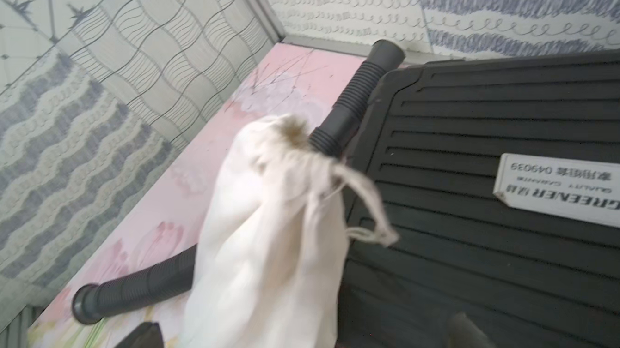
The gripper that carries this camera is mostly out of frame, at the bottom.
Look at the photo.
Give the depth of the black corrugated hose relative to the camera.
40 centimeters
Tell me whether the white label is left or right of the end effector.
Right
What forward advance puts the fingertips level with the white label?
10 centimeters
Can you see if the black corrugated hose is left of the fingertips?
Yes
